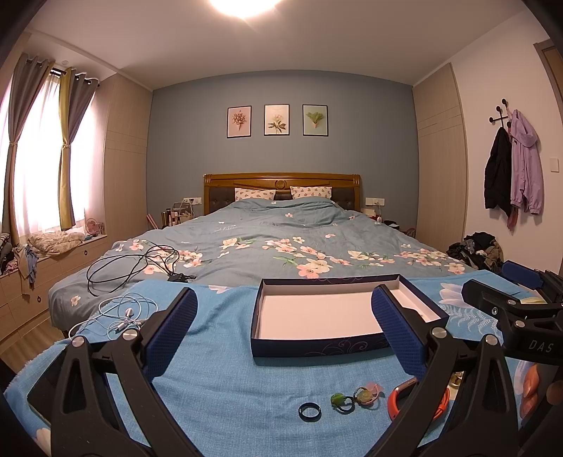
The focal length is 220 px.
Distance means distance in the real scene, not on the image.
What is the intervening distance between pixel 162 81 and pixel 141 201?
165.8 centimetres

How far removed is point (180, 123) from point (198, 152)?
0.514 meters

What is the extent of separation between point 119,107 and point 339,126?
2634mm

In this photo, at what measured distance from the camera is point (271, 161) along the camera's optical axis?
2396 mm

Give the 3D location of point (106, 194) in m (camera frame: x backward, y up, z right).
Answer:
(-1.736, 0.351, -1.916)

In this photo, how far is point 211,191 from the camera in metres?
2.387

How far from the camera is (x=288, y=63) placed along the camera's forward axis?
79.73 inches

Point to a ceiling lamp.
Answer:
(243,3)

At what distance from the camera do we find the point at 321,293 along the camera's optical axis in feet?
1.348

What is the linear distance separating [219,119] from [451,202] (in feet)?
9.143

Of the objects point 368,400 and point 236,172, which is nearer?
point 368,400

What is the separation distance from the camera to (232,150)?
2386 millimetres

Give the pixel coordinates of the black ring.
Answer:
(310, 410)

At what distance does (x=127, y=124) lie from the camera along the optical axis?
1.901 metres

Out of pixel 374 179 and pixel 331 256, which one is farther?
pixel 374 179

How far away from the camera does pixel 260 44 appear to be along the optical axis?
63.22 inches

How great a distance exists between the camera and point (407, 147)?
2.288 meters

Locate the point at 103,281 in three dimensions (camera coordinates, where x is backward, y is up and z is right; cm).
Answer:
(-55.5, -19.7, -64.5)

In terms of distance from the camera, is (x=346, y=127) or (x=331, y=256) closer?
(x=331, y=256)
